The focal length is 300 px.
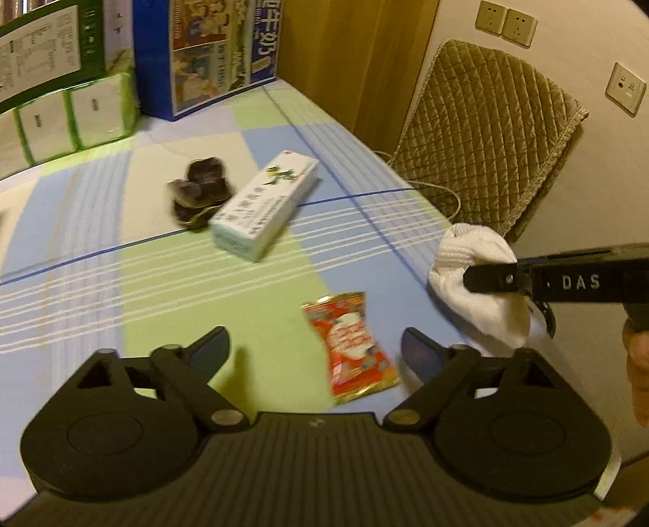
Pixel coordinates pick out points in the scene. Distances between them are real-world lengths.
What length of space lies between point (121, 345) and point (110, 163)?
0.809 ft

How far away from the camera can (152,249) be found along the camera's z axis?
0.220 m

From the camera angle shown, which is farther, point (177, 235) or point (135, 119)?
point (135, 119)

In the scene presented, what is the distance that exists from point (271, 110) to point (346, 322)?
37.3 centimetres

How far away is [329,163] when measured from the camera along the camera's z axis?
0.341 m

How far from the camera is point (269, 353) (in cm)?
18.0

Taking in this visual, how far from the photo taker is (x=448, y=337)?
204 millimetres

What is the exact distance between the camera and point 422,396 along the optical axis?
2.66 inches

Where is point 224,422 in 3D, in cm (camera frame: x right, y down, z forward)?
(-2.0, 3.6, 5.8)

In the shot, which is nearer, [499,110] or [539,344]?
[539,344]

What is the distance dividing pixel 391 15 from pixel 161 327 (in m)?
0.833

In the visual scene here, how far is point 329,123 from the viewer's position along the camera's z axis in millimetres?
425

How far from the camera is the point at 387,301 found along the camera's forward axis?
0.724 feet

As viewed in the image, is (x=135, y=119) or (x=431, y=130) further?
(x=431, y=130)

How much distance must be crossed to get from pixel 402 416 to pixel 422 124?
0.830 meters

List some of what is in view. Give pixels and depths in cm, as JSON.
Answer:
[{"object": "tall blue printed box", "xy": [211, 53], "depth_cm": 36.4}, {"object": "quilted tan cushion", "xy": [487, 134], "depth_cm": 58.4}, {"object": "red snack packet", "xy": [353, 349], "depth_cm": 17.9}, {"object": "long white carton", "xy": [266, 205], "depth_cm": 23.4}]

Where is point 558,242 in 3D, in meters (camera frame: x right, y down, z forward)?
(0.578, -0.036, 0.555)

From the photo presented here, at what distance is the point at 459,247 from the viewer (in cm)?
19.4
